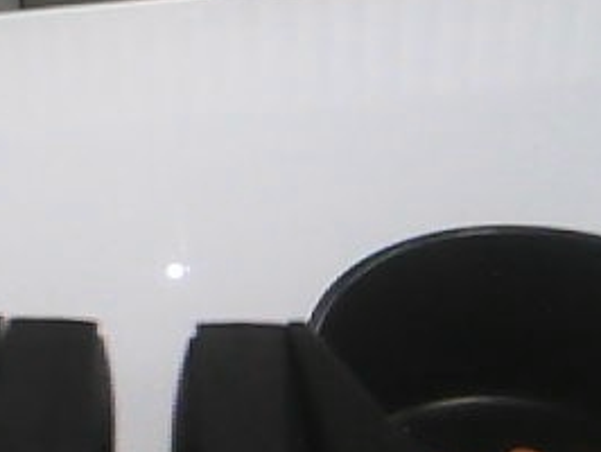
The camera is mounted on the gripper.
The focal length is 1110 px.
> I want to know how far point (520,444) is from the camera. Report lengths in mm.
Somewhere near 469 mm.
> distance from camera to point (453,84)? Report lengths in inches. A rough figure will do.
Close to 30 in.
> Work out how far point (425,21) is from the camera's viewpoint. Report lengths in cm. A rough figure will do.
Its depth is about 86 cm.
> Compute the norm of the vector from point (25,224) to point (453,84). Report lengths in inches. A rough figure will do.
Approximately 12 in.
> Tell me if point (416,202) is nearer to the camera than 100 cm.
yes
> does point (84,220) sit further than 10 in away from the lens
yes
